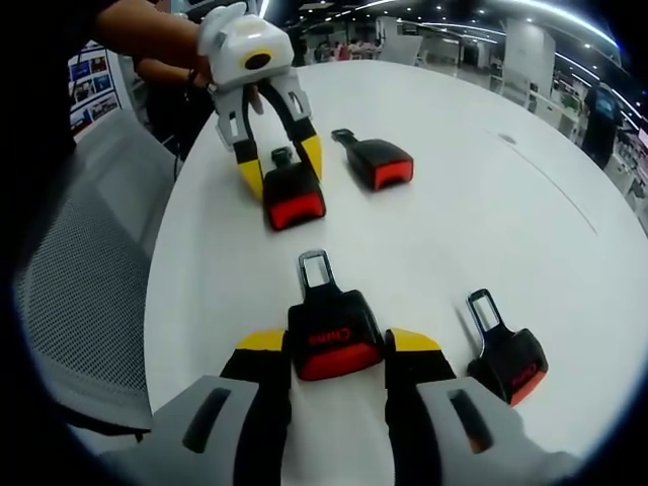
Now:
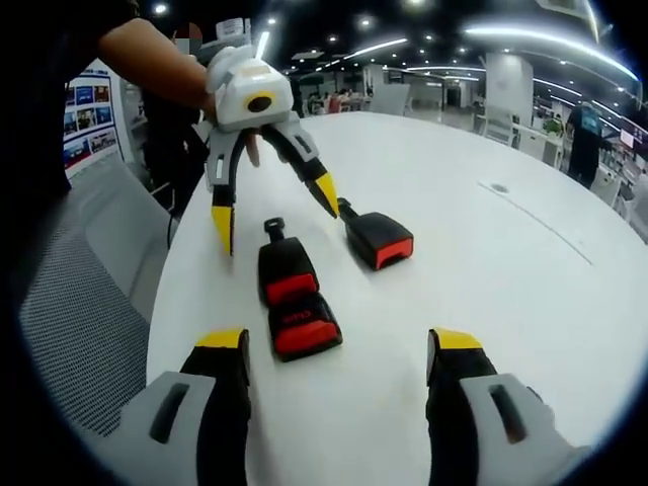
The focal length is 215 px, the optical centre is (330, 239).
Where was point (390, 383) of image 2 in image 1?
[382, 298]
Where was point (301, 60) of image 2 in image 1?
[309, 10]
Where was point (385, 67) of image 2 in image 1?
[399, 20]
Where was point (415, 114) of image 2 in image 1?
[429, 67]
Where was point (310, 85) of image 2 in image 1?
[319, 35]
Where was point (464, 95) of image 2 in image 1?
[481, 55]
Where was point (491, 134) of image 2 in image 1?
[507, 96]
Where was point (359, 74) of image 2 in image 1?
[372, 25]
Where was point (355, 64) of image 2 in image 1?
[367, 15]
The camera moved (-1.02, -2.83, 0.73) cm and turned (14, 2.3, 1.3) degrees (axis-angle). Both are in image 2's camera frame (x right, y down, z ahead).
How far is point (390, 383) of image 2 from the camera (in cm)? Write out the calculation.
In image 1: (382, 298)
Lens distortion: too large to triangulate
Depth ~ 12.3 cm
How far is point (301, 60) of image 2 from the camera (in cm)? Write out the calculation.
In image 1: (309, 10)
Lens distortion: too large to triangulate
Depth ~ 403.7 cm
